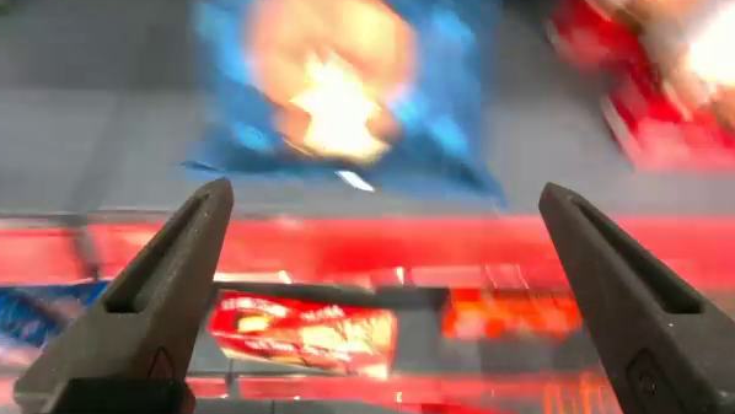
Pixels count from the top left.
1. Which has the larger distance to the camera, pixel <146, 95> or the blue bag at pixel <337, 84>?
pixel <146, 95>
